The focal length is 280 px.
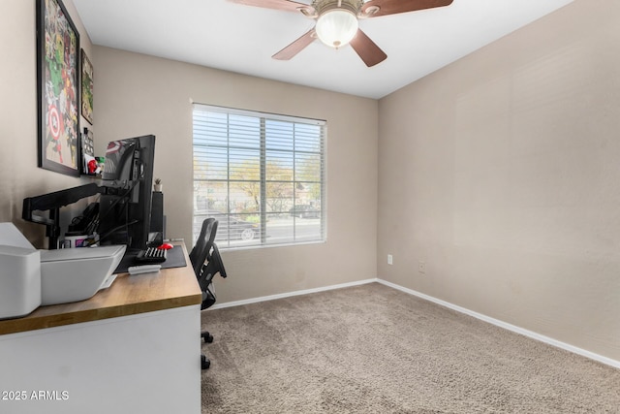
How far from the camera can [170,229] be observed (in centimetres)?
274

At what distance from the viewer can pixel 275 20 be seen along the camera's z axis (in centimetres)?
213

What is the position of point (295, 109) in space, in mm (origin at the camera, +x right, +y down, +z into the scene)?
(-168, -1171, 3316)

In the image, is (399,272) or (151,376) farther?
(399,272)

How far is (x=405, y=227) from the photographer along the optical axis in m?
3.44

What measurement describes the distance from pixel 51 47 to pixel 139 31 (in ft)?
2.98

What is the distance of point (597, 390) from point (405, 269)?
1.89m

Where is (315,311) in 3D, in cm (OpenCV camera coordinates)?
(5, 107, 282)

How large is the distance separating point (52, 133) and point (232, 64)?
5.77ft

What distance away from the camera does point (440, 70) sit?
9.73 ft

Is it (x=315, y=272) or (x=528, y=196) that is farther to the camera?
(x=315, y=272)

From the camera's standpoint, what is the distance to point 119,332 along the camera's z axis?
33.9 inches

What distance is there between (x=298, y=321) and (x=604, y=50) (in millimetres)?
3079

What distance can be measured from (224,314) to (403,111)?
3096 millimetres

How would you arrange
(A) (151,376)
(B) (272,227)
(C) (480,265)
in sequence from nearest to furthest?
(A) (151,376), (C) (480,265), (B) (272,227)

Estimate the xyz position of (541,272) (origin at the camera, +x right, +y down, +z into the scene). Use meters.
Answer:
(1.84, 0.52, 2.20)

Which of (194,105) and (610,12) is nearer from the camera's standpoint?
(610,12)

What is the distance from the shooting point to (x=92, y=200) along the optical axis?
7.23ft

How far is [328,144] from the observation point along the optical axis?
3.53 m

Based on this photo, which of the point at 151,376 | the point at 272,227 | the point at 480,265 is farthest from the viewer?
the point at 272,227

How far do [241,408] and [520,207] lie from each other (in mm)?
2534

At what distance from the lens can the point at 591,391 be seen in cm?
165

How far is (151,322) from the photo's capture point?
0.90 metres
